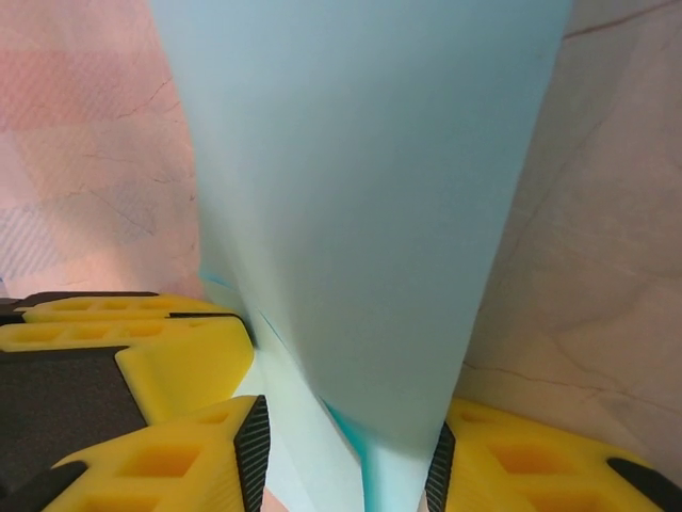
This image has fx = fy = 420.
checking depth order, the spot at x=272, y=165 or the spot at x=461, y=130 nearer the camera?
Answer: Looks like the spot at x=461, y=130.
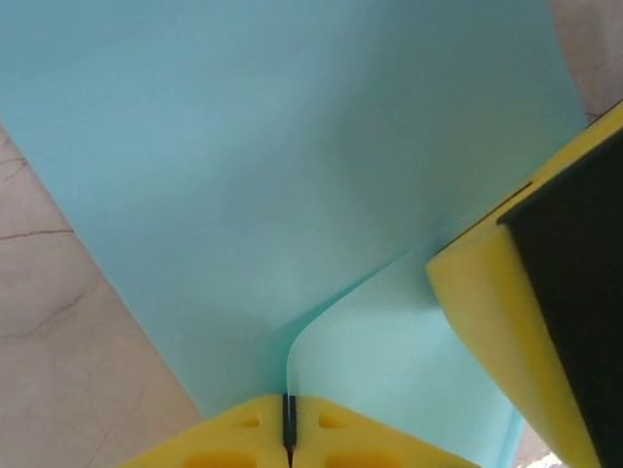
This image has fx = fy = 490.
checking depth order, the spot at x=468, y=212 or the spot at x=10, y=126 nearer the camera?
Answer: Looks like the spot at x=10, y=126.
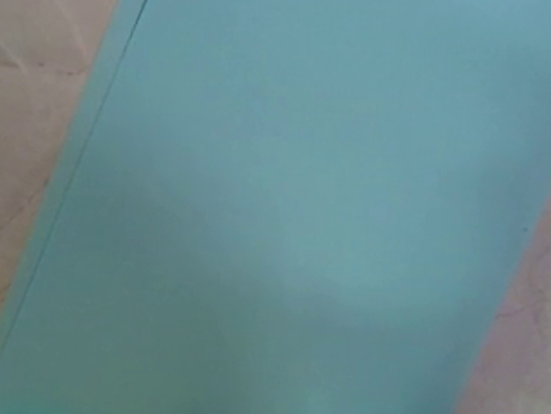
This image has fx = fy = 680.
checking depth order, the spot at x=287, y=353 or the spot at x=165, y=251 nearer the camera?
Answer: Looks like the spot at x=165, y=251.
